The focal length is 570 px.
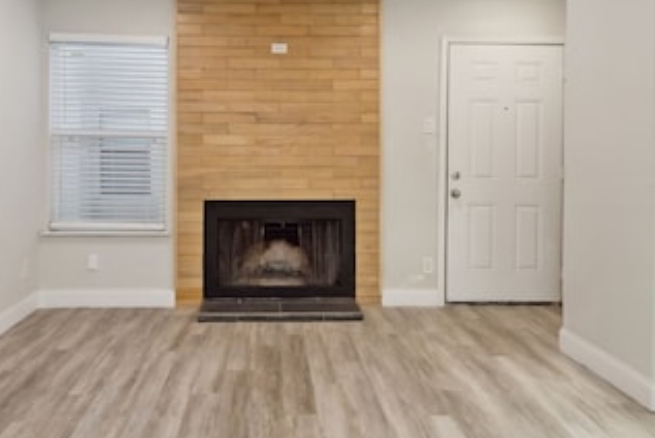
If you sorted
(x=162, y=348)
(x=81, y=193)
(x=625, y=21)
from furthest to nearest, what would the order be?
1. (x=81, y=193)
2. (x=162, y=348)
3. (x=625, y=21)

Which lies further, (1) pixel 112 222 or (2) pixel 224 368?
(1) pixel 112 222

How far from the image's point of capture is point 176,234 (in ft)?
14.9

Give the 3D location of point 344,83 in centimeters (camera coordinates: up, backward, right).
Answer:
(111, -452, 13)

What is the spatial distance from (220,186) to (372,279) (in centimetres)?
144

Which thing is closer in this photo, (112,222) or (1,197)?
(1,197)

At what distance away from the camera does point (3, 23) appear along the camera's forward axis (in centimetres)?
356

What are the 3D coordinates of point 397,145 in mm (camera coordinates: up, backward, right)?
(618, -4648, 558)

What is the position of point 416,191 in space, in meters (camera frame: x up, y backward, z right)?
(0.26, -4.72, 0.71)

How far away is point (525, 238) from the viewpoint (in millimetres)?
4810

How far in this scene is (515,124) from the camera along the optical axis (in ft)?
15.3

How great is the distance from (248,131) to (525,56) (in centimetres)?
232

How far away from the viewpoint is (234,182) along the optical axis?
4.52 m

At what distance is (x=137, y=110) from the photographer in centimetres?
437

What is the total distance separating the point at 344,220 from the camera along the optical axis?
4687mm

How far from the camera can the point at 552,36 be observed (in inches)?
182

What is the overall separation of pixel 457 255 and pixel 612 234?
167 cm

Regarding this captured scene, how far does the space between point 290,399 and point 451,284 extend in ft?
7.16

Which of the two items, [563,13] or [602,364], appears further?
[563,13]

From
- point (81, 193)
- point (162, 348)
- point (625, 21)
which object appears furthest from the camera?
point (81, 193)

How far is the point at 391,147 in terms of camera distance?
465cm

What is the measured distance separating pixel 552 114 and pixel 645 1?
191cm

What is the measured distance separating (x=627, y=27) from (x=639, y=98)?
0.38 m
